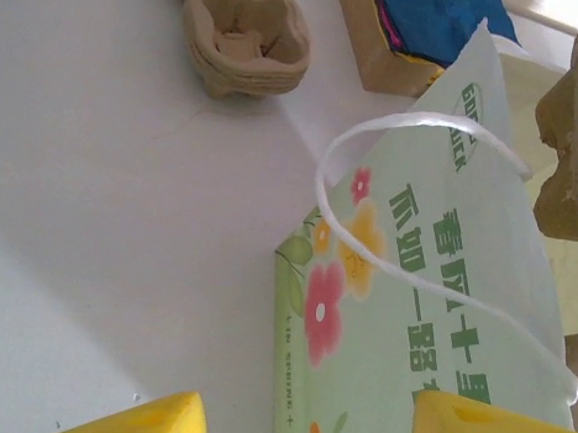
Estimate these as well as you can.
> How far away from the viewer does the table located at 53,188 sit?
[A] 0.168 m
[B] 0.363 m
B
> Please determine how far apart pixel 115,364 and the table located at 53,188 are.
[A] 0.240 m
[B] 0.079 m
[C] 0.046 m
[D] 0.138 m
D
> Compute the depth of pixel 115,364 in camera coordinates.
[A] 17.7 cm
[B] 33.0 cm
B
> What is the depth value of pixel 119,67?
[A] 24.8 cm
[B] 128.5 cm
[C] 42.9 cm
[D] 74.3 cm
C
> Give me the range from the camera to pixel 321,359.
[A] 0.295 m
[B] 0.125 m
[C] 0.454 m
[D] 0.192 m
A
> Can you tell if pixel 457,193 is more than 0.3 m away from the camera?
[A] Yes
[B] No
B
